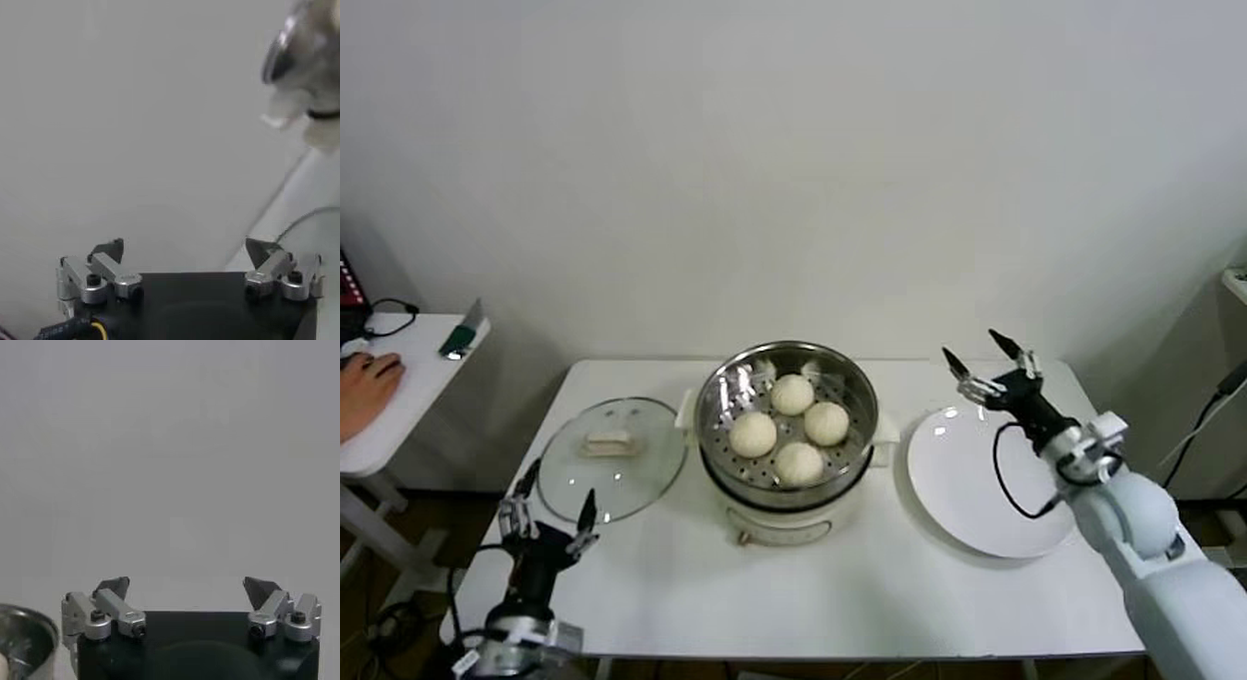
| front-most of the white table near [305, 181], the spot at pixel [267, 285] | The spot at pixel [267, 285] |
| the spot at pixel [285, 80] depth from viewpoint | 29.9 cm |
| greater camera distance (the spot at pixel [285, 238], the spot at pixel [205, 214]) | The spot at pixel [205, 214] |
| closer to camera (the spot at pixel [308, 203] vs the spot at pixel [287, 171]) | The spot at pixel [308, 203] |
